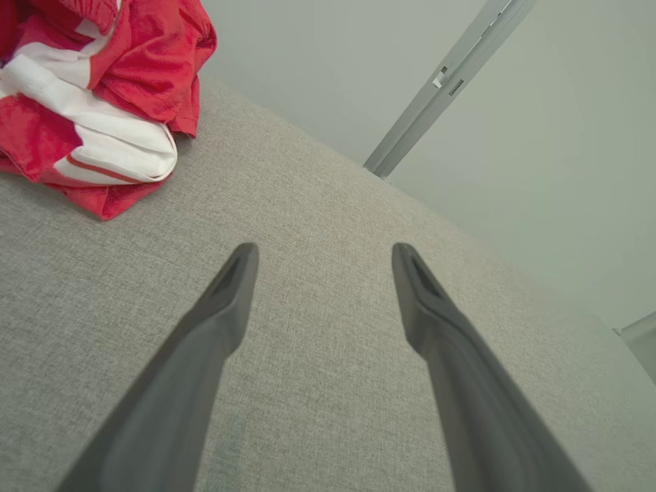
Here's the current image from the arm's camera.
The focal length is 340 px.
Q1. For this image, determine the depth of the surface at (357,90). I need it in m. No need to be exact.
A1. 0.67 m.

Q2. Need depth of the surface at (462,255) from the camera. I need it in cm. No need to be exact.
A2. 42 cm.

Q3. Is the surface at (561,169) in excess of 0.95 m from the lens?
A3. No.

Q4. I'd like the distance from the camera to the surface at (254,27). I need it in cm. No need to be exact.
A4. 61 cm.

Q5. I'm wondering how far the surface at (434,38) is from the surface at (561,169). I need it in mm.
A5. 418 mm.

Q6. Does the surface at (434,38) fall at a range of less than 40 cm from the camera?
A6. No.

